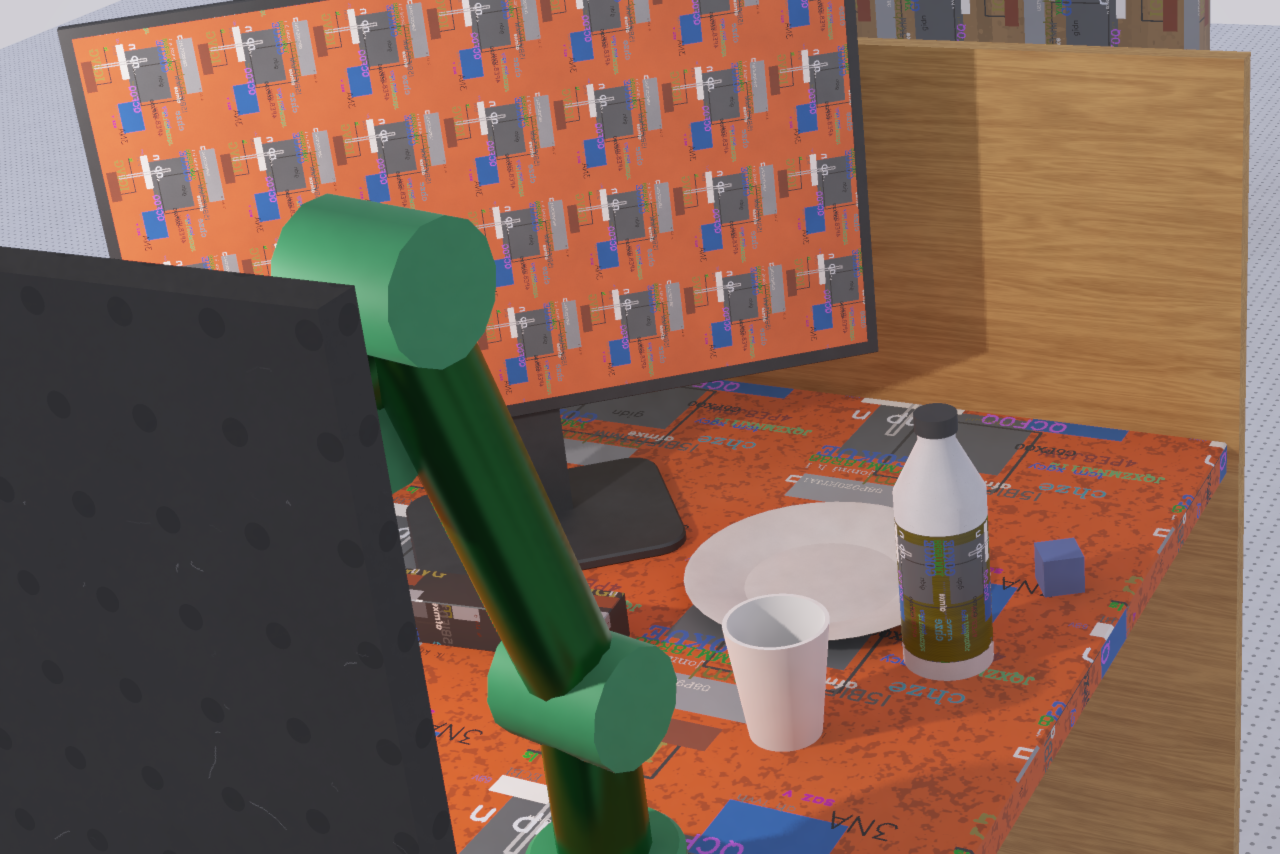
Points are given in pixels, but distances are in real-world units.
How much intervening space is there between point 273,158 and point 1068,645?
689 millimetres

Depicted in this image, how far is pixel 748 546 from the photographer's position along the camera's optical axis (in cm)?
168.3

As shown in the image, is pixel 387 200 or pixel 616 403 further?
pixel 616 403

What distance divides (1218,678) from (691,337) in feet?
1.895

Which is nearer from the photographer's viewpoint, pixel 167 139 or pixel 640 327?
pixel 167 139

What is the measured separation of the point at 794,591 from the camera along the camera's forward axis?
5.329 ft

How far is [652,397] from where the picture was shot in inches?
78.06

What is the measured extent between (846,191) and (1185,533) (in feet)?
1.259

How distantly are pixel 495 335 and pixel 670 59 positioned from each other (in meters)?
0.259

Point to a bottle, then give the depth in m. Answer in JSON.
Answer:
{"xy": [943, 553], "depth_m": 1.452}

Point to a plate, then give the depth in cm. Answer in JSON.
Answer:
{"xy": [806, 563], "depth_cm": 166.1}

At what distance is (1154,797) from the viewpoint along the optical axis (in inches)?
77.42

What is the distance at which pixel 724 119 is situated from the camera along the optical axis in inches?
64.92

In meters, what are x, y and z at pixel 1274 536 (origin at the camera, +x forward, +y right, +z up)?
(3.181, 0.952, -0.164)

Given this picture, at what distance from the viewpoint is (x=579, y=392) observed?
5.648 feet

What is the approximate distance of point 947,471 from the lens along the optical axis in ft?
4.721

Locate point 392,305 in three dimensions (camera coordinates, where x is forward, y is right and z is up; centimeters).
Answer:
(101.3, -11.8, 5.8)

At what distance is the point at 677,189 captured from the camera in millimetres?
1665

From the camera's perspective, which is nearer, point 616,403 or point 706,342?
point 706,342
